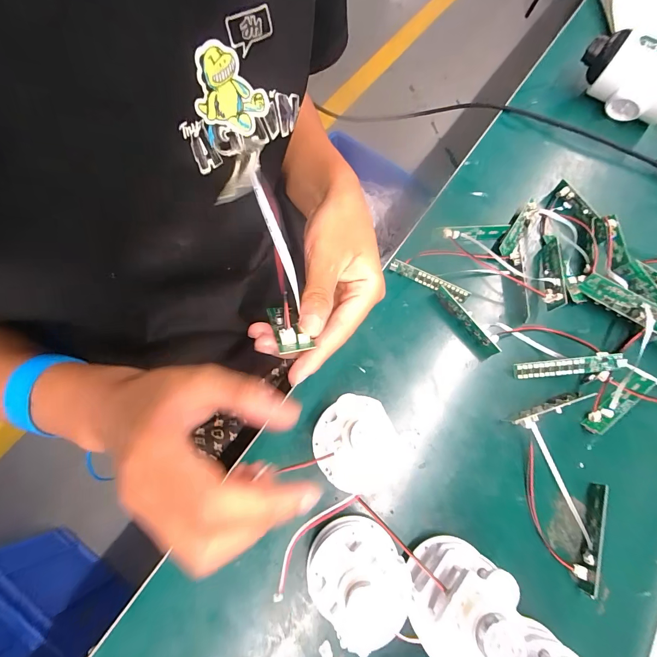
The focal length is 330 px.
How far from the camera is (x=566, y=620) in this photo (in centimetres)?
24.6

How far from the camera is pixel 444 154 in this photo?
1.435m

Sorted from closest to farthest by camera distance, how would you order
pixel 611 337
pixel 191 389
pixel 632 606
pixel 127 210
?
1. pixel 191 389
2. pixel 127 210
3. pixel 632 606
4. pixel 611 337

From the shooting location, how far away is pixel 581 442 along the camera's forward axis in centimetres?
30.1

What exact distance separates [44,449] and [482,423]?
1.592m

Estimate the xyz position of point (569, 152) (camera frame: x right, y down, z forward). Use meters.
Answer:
(0.319, -0.234, 0.435)

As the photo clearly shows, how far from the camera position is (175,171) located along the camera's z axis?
21.9 centimetres

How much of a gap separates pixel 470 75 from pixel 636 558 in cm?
200.0

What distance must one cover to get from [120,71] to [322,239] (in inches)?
5.35

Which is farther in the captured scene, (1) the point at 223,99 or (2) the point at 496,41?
(2) the point at 496,41

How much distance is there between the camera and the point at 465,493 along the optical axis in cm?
28.2

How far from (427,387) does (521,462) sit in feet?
0.330

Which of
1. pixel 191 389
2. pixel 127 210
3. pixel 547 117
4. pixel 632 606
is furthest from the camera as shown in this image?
pixel 547 117

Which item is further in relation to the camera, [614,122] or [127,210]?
[614,122]

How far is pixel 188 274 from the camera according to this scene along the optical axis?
282 millimetres

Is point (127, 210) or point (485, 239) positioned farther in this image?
point (485, 239)

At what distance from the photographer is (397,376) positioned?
1.048ft

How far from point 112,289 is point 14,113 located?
0.390 ft

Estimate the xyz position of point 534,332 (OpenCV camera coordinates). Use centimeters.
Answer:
(20.9, 0.4, 33.3)

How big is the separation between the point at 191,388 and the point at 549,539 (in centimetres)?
30.8

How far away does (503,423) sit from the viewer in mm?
304

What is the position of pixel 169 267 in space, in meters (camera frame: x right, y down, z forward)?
(-0.129, -0.050, 0.267)

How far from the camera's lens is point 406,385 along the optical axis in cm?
31.7
